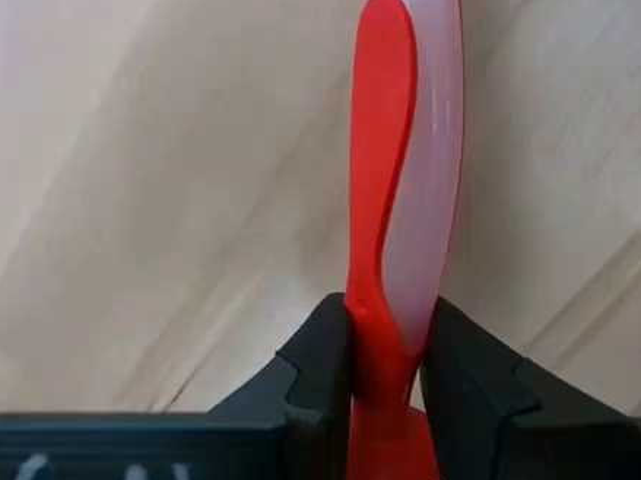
Estimate depth: the spot at column 511, row 436. Answer: about 5.6 cm
I want to know how far the spot at column 613, row 43 is from the camera. Answer: about 9.6 cm
The spot at column 327, row 256 to the spot at column 409, row 76, how far? Answer: about 5.2 cm
From the camera's point of view, how much farther is the spot at column 327, row 256 than the spot at column 409, row 76? Answer: about 4.0 cm
Is the distance from the camera to the spot at column 29, row 340 greater than the distance to the spot at column 634, row 333? Return a boolean. Answer: true
Find the depth of the spot at column 578, row 209. Answer: about 10.5 cm
